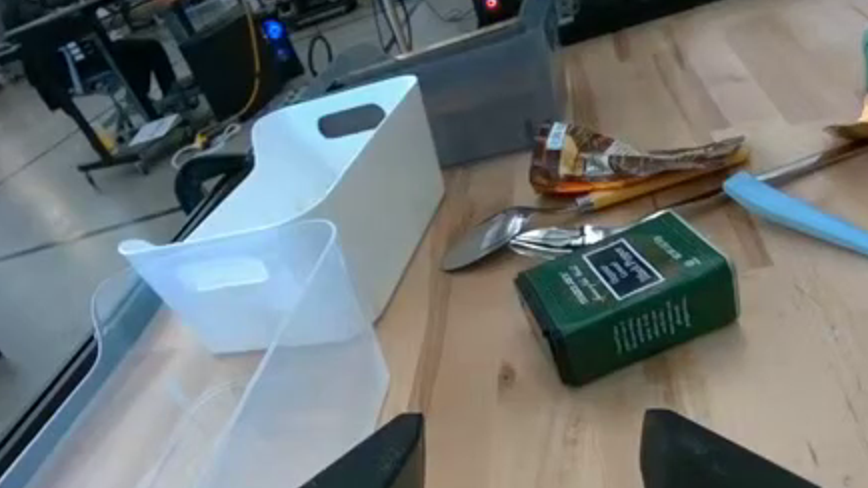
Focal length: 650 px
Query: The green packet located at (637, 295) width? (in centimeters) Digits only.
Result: 8.2
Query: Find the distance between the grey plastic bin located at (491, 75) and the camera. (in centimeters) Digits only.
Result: 46.3
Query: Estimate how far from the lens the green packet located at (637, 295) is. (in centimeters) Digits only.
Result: 26.5
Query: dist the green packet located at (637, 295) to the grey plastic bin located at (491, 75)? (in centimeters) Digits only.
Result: 26.4
